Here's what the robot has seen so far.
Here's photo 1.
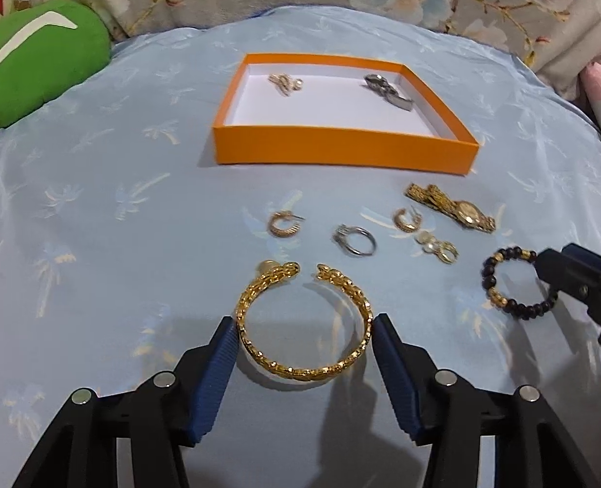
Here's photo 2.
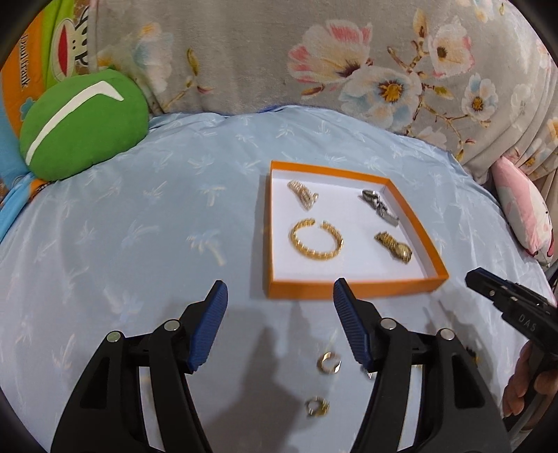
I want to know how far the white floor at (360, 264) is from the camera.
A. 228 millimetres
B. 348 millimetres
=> A
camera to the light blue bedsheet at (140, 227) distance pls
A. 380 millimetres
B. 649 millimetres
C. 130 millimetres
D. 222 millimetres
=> D
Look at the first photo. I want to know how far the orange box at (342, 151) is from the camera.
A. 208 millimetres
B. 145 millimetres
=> A
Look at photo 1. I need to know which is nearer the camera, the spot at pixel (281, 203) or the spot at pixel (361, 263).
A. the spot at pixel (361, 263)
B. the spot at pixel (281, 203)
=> A
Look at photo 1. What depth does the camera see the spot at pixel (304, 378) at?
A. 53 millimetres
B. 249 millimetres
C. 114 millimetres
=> C
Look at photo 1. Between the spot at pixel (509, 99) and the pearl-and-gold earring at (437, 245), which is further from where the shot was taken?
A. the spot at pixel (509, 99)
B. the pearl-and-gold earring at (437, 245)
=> A
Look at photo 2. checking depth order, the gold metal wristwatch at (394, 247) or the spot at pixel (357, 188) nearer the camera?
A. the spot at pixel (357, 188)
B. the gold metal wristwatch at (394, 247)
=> B
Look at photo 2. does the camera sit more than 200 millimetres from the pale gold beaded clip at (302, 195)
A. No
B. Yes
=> B
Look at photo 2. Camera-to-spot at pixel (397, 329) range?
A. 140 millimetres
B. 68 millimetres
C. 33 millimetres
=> B
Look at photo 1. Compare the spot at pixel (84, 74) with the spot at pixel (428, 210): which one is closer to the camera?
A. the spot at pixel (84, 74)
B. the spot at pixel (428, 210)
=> B
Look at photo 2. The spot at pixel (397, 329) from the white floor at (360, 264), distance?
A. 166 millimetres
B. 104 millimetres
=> A
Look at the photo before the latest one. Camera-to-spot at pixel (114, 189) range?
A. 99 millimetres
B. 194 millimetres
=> B
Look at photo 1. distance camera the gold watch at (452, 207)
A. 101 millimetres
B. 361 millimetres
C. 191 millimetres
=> C
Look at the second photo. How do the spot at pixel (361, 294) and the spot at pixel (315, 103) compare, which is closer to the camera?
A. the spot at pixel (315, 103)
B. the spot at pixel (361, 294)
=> B
